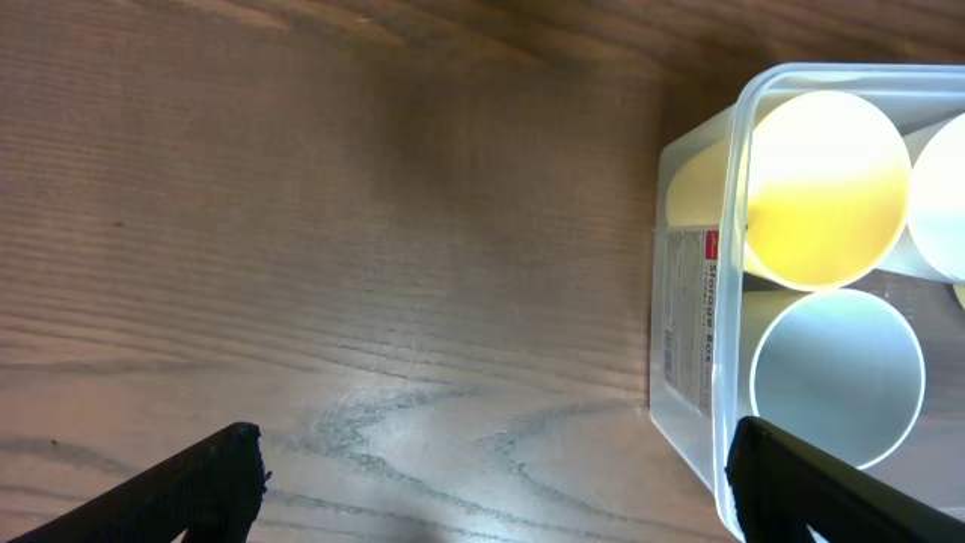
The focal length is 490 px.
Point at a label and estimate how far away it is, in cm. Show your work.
Location: (688, 258)
Opposite edges: (685, 399), (691, 230)
Size in the image = √((691 − 685)² + (399 − 230)²) = 169 px
True size ≈ 7.8 cm
Distance from the camera = focal length × true size ÷ size in the image = 490 × 7.8 ÷ 169 = 22.6 cm
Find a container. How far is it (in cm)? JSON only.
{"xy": [701, 284], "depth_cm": 20.6}
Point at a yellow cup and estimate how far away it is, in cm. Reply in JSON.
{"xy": [830, 172], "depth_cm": 21.7}
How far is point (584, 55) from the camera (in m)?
0.27
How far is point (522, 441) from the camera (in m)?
0.28
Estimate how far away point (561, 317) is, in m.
0.28
